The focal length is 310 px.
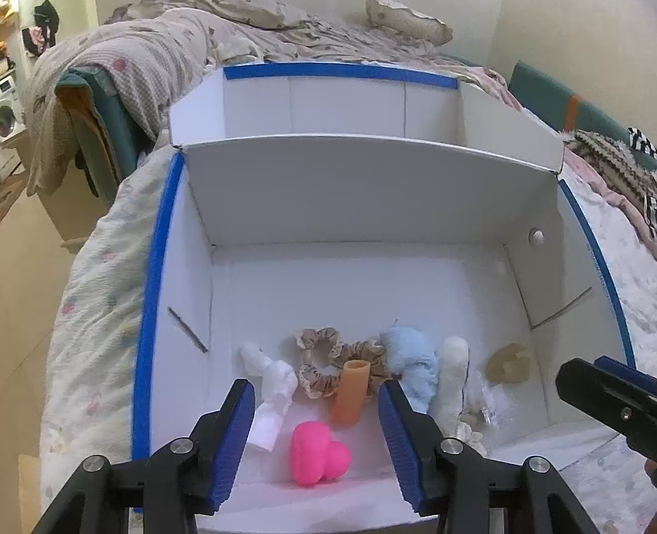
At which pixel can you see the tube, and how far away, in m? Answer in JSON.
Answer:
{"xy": [350, 391], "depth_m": 0.207}

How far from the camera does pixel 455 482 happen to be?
58mm

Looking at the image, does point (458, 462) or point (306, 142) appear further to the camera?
point (306, 142)

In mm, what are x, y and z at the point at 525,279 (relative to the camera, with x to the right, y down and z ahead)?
(218, 7, 295)

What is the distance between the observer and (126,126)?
39.1 centimetres

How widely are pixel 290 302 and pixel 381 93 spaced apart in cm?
32.2

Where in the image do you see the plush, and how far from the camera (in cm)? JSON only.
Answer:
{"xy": [410, 365], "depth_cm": 19.9}

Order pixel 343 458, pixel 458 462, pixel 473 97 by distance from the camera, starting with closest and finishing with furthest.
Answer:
pixel 458 462
pixel 343 458
pixel 473 97

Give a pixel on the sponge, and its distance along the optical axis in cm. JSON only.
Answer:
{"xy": [508, 363], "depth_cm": 23.9}

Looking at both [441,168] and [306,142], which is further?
[441,168]

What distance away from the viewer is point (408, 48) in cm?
115.8

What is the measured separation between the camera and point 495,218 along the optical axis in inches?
11.42

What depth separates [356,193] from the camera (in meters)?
0.253

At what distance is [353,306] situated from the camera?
0.899ft

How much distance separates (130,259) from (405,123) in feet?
1.306

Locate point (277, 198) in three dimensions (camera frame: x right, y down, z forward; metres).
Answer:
(-0.041, -0.056, 0.249)

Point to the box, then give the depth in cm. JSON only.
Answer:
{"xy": [359, 198], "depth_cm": 25.8}

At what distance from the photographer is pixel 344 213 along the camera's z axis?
0.896ft

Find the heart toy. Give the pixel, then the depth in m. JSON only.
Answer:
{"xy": [317, 454], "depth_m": 0.170}

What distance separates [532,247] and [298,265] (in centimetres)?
25.0

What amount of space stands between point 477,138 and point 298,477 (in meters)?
0.447

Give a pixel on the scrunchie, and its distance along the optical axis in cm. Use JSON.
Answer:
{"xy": [320, 355], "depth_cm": 23.3}

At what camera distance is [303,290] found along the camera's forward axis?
0.278 m
